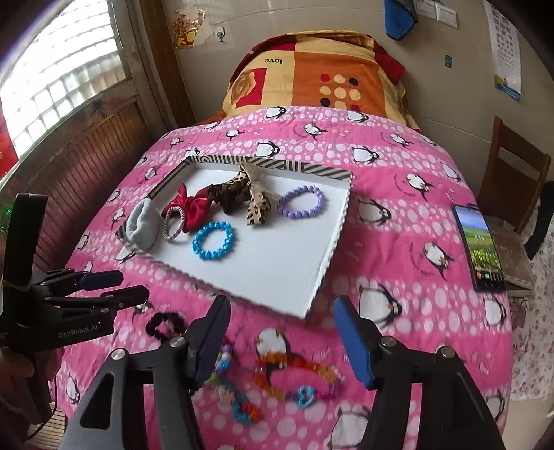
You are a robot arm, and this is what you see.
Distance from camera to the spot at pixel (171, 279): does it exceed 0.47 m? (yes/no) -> no
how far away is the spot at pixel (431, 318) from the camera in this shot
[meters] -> I'd estimate 0.186 m.
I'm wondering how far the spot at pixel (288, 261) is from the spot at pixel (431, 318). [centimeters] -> approx 18.6 cm
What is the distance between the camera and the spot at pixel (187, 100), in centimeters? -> It's 70.8 cm away.
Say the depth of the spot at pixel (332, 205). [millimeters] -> Depth: 300 mm.
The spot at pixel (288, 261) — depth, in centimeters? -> 25.4 cm from the camera.
